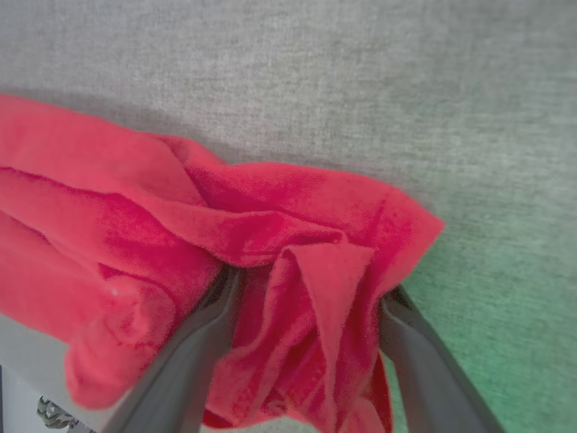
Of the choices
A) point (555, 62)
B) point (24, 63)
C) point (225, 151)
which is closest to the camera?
point (555, 62)

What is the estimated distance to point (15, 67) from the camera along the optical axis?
161mm

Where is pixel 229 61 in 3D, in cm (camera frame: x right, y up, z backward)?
(-2.1, 5.6, -10.7)

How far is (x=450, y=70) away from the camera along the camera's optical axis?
82mm

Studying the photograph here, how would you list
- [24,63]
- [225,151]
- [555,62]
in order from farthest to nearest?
[24,63]
[225,151]
[555,62]

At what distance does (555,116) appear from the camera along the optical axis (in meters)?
0.074

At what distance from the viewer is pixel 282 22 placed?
9.9cm

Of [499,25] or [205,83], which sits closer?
[499,25]

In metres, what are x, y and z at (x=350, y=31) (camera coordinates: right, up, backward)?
(0.020, 0.058, -0.091)

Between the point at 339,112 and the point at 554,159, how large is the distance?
0.199ft

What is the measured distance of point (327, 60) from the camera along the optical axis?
0.094m

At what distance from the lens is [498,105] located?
79 millimetres

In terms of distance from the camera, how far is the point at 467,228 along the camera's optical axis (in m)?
0.084

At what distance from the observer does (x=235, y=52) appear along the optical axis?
0.106 metres

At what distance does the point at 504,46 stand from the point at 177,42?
0.365 feet

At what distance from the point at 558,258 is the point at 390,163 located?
0.171 feet

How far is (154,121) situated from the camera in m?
0.123

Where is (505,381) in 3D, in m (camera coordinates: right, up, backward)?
(0.065, -0.049, -0.085)

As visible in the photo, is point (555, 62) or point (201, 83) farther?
point (201, 83)

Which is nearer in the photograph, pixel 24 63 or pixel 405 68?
pixel 405 68

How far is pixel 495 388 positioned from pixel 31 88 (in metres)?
0.241

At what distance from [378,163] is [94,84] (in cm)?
13.2
